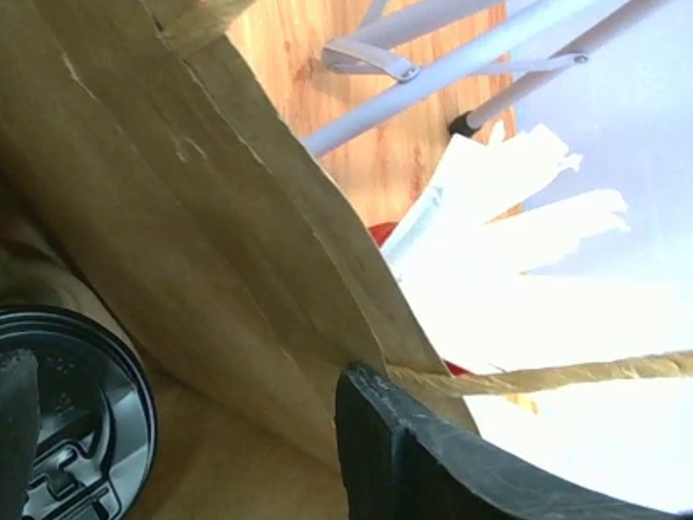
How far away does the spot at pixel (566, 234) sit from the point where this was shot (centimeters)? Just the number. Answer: 33.9
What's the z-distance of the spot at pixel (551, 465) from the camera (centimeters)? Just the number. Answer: 65.7
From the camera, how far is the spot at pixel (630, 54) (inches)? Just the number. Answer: 23.8
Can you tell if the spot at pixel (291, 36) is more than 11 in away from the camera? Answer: Yep
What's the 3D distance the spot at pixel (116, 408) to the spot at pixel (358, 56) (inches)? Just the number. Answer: 10.0
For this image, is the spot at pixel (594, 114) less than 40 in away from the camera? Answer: Yep
